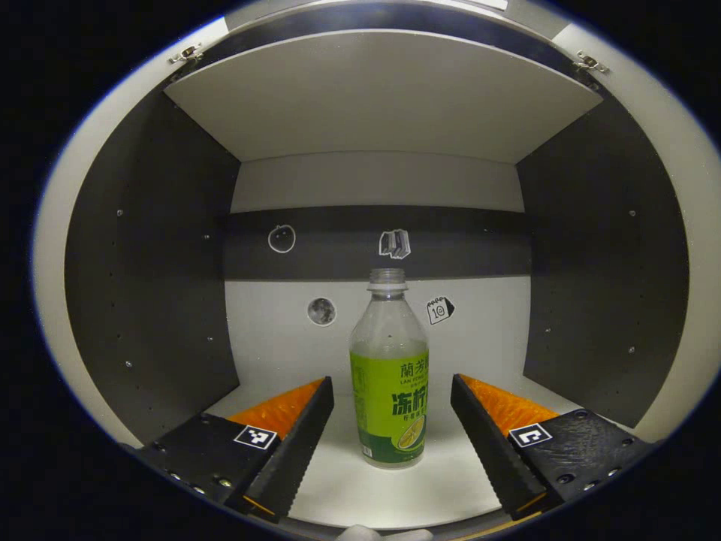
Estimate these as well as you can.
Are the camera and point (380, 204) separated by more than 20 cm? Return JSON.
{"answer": true}

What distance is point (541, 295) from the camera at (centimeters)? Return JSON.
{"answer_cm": 28.5}

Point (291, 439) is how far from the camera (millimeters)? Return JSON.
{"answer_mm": 80}

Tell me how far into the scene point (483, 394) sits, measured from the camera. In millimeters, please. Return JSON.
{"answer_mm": 108}

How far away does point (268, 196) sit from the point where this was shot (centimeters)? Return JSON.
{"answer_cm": 32.5}

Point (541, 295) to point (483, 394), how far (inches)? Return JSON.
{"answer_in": 10.7}

